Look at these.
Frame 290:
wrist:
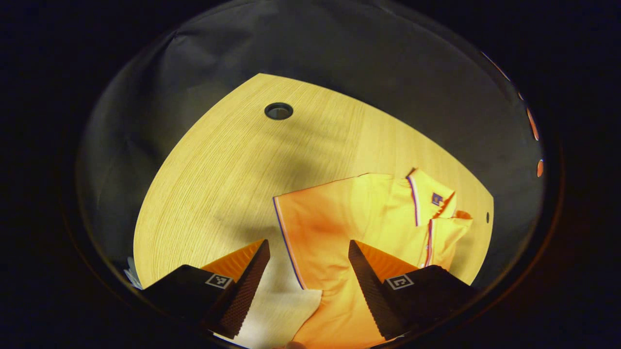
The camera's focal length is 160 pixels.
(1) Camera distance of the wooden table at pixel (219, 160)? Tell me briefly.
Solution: Estimated at 21.9 cm.
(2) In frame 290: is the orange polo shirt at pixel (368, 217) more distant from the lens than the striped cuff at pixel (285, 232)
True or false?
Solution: True.
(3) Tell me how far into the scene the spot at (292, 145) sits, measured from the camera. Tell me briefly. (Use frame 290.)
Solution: Maybe 25.4 cm.
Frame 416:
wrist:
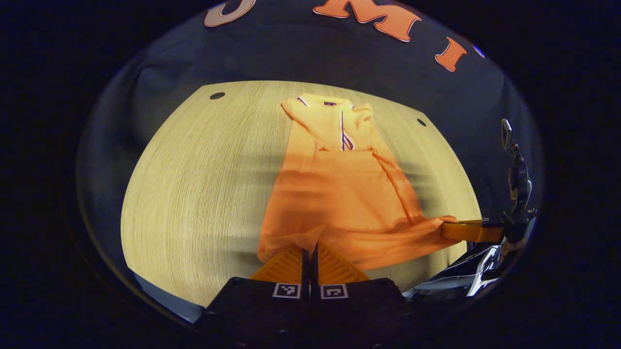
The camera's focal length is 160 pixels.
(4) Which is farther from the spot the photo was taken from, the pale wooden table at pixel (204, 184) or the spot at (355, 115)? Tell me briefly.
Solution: the spot at (355, 115)
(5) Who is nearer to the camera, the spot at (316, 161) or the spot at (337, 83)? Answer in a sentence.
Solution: The spot at (316, 161) is the nearer one.
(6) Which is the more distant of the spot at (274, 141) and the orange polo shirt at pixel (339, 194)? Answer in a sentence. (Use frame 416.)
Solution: The spot at (274, 141) is further.
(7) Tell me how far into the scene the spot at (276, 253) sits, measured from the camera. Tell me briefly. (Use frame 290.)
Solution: Roughly 18.2 cm.
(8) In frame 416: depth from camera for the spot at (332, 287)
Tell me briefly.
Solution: Maybe 6.5 cm.
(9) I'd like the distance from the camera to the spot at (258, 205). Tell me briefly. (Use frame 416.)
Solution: Roughly 23.5 cm from the viewpoint.
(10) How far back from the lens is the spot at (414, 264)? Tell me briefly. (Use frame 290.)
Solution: 19.0 cm or so.
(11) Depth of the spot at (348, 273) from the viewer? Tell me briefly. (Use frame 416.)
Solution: 8.7 cm from the camera.
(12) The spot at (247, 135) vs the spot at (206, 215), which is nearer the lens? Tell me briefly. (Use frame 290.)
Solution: Closer: the spot at (206, 215)
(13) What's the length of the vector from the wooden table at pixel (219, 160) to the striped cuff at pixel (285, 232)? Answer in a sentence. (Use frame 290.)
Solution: The distance is about 16.5 cm.
